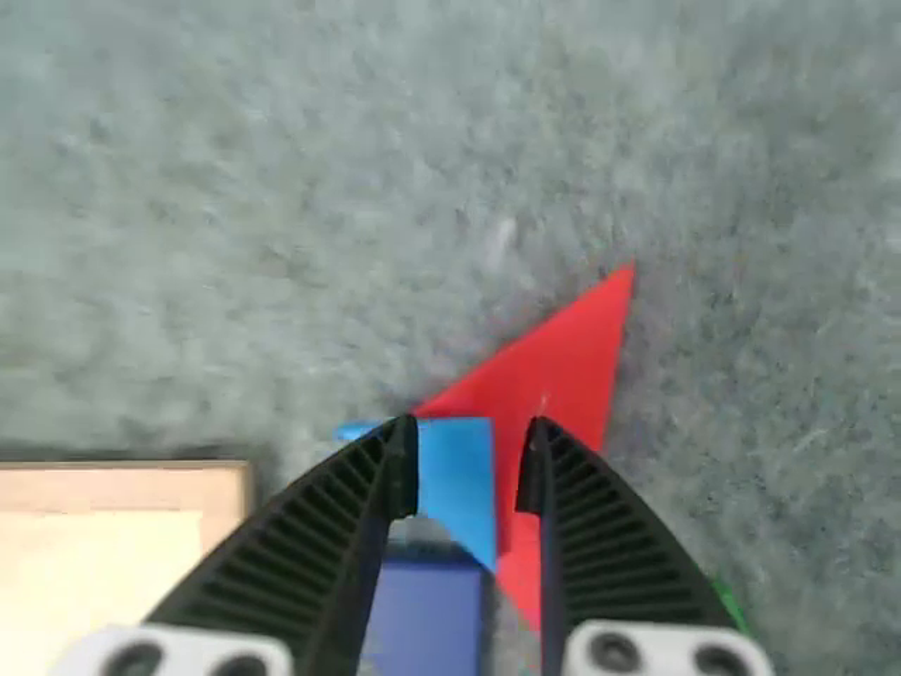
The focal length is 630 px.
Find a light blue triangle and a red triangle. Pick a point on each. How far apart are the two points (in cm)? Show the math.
Light blue triangle: pixel (455, 444), depth ≈ 15.2 cm
Red triangle: pixel (555, 373), depth ≈ 15.8 cm
Offset in the image plane ≈ 3.0 cm
Depth offset = 15.8 - 15.2 = 0.6 cm
Straight-line distance = √(offset in the image plane² + depth offset²) = √(3.0² + 0.6²) = 3.1 cm
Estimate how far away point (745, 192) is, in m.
0.17
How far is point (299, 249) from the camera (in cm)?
16.3
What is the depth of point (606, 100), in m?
0.17
